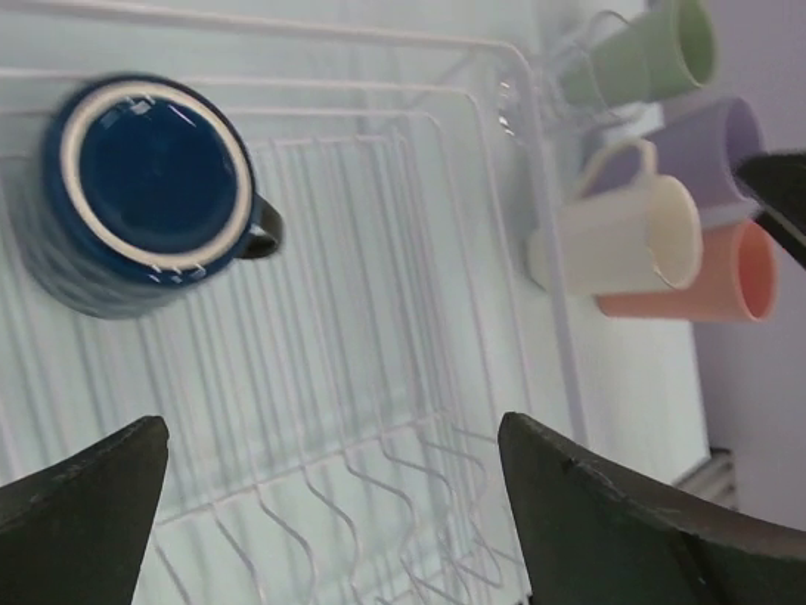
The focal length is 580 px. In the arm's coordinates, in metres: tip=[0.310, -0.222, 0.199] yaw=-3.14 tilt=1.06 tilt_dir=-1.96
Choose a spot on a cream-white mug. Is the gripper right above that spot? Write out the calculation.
Cream-white mug: at (631, 239)
Going straight down, the gripper lands at: (138, 409)
Error right in the picture ≈ 0.316 m
Error up in the picture ≈ 0.115 m
Picture right, in the arm's axes = (cos(yaw), sin(yaw)) = (cos(-3.14), sin(-3.14)) = (-1.000, -0.002)
Picture up, in the arm's axes = (-sin(yaw), cos(yaw)) = (0.002, -1.000)
Move = error right × picture right + error up × picture up = 0.316 × (-1.000, -0.002) + 0.115 × (0.002, -1.000) = (-0.316, -0.116) m
Goal = tip + move = (0.310, -0.222) + (-0.316, -0.116) = (-0.006, -0.338) m
Distance to move = √((-0.316)² + (-0.116)²) = 0.337 m
Lined up (within 0.02 m)? 0.337 ≥ 0.02, so no
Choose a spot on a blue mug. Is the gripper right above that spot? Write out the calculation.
Blue mug: at (148, 205)
Going straight down, the gripper lands at: (138, 409)
Error right in the picture ≈ -0.024 m
Error up in the picture ≈ 0.077 m
Picture right, in the arm's axes = (cos(yaw), sin(yaw)) = (cos(-3.14), sin(-3.14)) = (-1.000, -0.002)
Picture up, in the arm's axes = (-sin(yaw), cos(yaw)) = (0.002, -1.000)
Move = error right × picture right + error up × picture up = -0.024 × (-1.000, -0.002) + 0.077 × (0.002, -1.000) = (0.024, -0.077) m
Goal = tip + move = (0.310, -0.222) + (0.024, -0.077) = (0.334, -0.299) m
Distance to move = √(0.024² + (-0.077)²) = 0.081 m
Lined up (within 0.02 m)? 0.081 ≥ 0.02, so no
